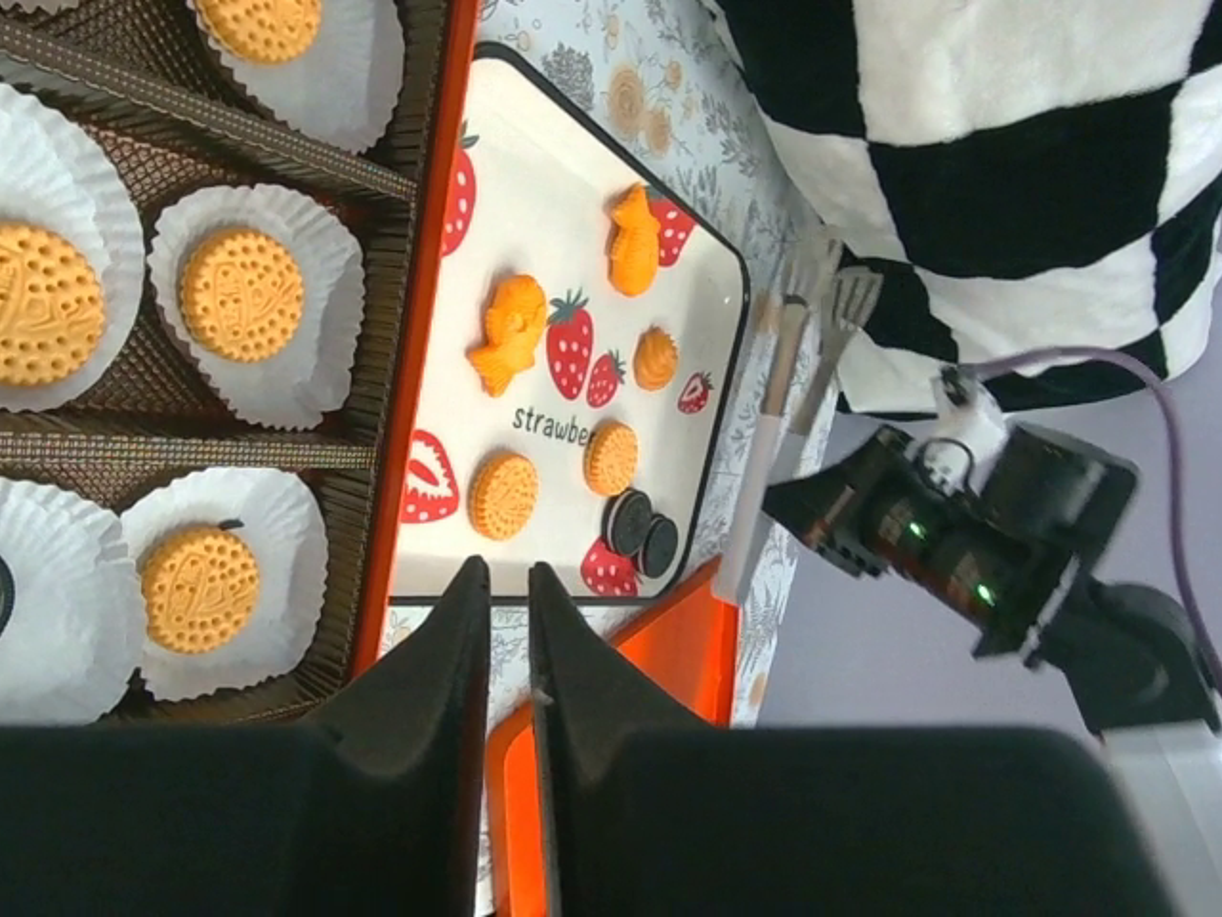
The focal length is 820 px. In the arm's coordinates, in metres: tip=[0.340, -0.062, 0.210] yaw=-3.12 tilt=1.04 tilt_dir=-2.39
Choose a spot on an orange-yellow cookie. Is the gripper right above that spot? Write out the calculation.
Orange-yellow cookie: pixel (10, 304)
Where the gripper would land: (68, 435)
Error right in the image ≈ -0.008 m
Error up in the image ≈ 0.041 m
Image right, in the arm's axes = (cos(yaw), sin(yaw)) = (cos(-3.12), sin(-3.12)) = (-1.000, -0.022)
Image up, in the arm's axes = (-sin(yaw), cos(yaw)) = (0.022, -1.000)
Move = error right × image right + error up × image up = -0.008 × (-1.000, -0.022) + 0.041 × (0.022, -1.000) = (0.009, -0.041) m
New position = tip + move = (0.340, -0.062) + (0.009, -0.041) = (0.349, -0.103) m
Length of the move = √(0.009² + (-0.041)²) = 0.042 m
Lined up (within 0.02 m)? 0.042 ≥ 0.02, so no
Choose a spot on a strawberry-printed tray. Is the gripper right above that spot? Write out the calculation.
Strawberry-printed tray: pixel (545, 172)
Where the gripper would land: (68, 435)
Error right in the image ≈ 0.263 m
Error up in the image ≈ 0.095 m
Image right, in the arm's axes = (cos(yaw), sin(yaw)) = (cos(-3.12), sin(-3.12)) = (-1.000, -0.022)
Image up, in the arm's axes = (-sin(yaw), cos(yaw)) = (0.022, -1.000)
Move = error right × image right + error up × image up = 0.263 × (-1.000, -0.022) + 0.095 × (0.022, -1.000) = (-0.261, -0.101) m
New position = tip + move = (0.340, -0.062) + (-0.261, -0.101) = (0.079, -0.163) m
Length of the move = √((-0.261)² + (-0.101)²) = 0.280 m
Lined up (within 0.02 m)? 0.280 ≥ 0.02, so no
